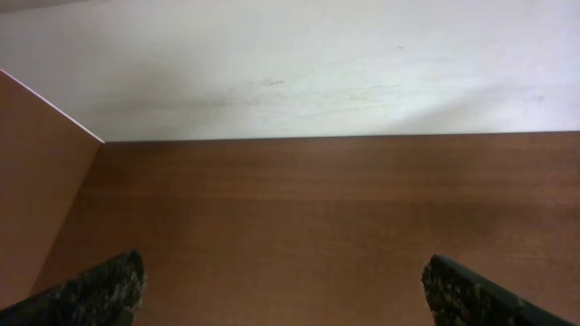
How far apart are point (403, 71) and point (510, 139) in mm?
288

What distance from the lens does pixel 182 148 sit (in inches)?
28.69

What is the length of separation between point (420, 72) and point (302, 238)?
0.355 meters

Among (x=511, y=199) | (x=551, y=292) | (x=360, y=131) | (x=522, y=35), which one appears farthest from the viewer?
(x=360, y=131)

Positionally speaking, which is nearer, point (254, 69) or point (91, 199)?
point (254, 69)

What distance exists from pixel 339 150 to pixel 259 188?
190 millimetres

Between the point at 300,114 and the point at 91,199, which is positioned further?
the point at 91,199

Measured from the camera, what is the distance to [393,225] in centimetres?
53.8

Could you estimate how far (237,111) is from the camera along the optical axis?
2.033 feet

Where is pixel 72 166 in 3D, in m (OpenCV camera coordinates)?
(-0.536, 0.005, 0.712)

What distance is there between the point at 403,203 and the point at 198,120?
1.528ft

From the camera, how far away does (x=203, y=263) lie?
571 mm

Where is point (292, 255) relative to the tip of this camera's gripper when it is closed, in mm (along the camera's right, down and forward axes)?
(3, 136, 450)

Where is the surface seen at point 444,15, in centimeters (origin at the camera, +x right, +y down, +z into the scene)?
(20.4, -19.7, 38.7)

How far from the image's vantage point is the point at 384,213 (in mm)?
552

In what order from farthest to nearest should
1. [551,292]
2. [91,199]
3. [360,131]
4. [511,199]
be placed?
[91,199], [360,131], [511,199], [551,292]

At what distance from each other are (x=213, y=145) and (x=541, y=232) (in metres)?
0.667

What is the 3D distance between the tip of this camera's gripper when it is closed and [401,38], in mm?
425

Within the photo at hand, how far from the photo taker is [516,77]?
46.4cm

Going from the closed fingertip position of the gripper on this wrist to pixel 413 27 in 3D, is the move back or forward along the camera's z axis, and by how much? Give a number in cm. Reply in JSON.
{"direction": "forward", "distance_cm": 31.1}

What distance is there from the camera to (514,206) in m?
0.513

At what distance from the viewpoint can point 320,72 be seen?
499 millimetres

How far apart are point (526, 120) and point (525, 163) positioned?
0.081 metres

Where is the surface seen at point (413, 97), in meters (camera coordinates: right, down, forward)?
(0.220, -0.120, 0.526)

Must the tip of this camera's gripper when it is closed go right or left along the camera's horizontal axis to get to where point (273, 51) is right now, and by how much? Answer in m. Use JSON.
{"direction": "left", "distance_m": 0.028}

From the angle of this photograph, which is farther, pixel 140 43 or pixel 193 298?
pixel 193 298

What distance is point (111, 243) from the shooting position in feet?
2.081
